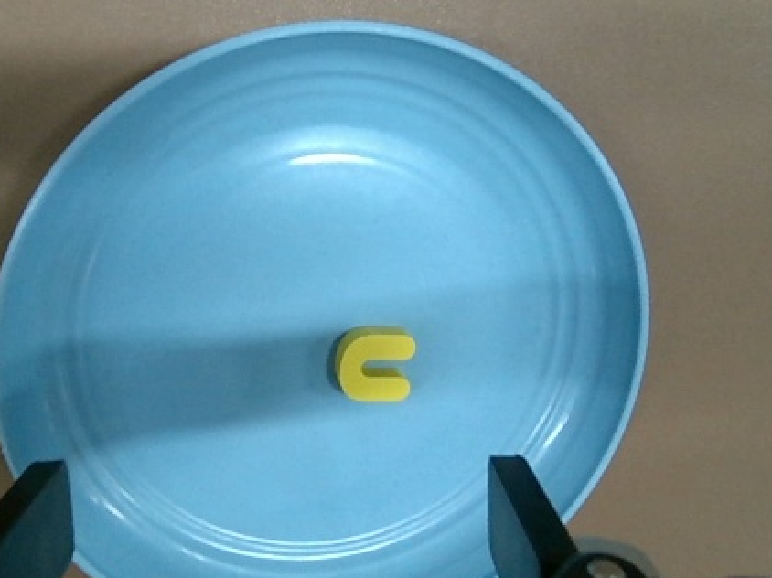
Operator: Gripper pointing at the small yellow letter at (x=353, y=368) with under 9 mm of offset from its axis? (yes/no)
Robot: No
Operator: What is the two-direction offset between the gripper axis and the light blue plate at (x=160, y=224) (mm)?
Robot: 38 mm left, 50 mm up
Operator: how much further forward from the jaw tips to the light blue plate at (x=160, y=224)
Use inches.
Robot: 2 in
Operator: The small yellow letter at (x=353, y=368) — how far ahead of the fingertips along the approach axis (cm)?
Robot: 6 cm
